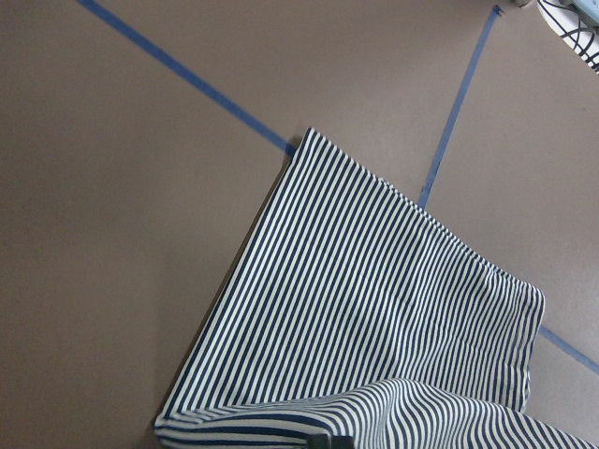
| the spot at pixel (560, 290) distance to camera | 19.6 inches |
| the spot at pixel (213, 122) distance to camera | 14.3 inches |
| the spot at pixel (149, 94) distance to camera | 13.6 inches |
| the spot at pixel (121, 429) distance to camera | 11.4 inches |
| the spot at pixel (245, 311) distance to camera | 13.3 inches |
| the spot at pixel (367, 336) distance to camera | 14.8 inches |
